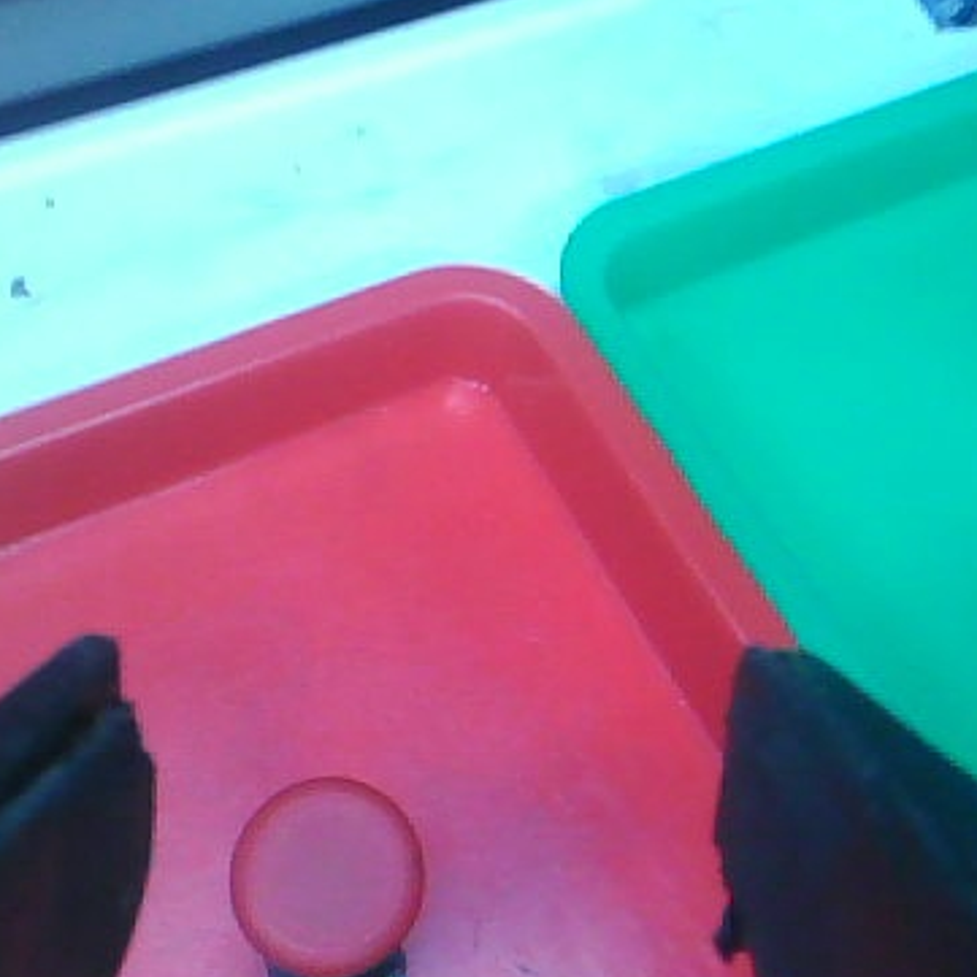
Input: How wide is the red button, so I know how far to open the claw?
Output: Something like 1.5in.
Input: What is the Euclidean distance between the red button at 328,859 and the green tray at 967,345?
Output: Around 11.6in.
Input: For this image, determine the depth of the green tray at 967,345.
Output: The camera is 17.6in from the green tray at 967,345.
